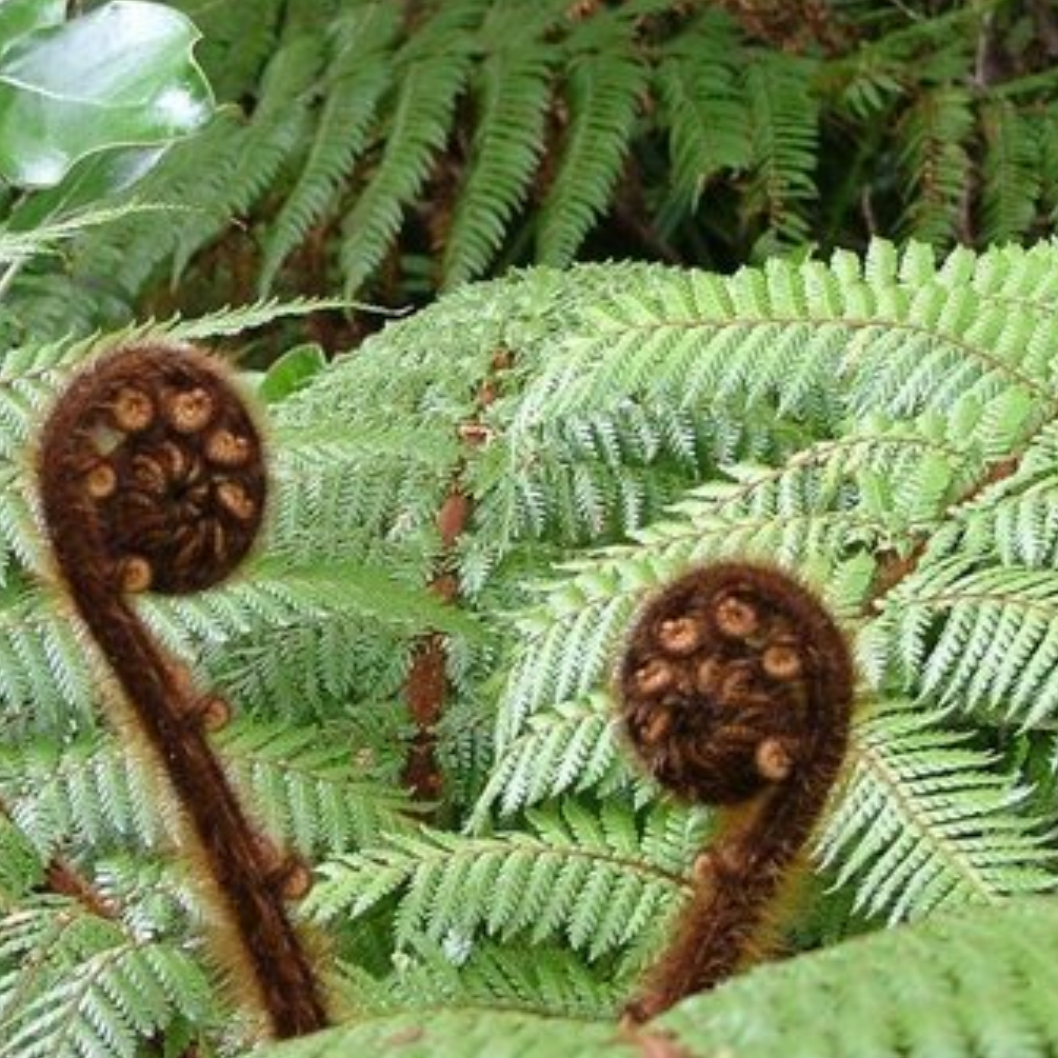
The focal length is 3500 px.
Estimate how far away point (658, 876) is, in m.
1.572
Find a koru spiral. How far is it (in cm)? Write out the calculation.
Pixel: (178, 535)
Edge pixels: (115, 352), (279, 1034)
Span in pixels = √((279 - 115)² + (1034 - 352)²) = 701 px
Physical span ≈ 27.0 cm
Distance from the camera = focal length · physical span / span in pixels = 3500 · 27.0 / 701 = 134.8 cm
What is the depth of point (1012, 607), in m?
1.598
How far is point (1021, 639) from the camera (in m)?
1.585
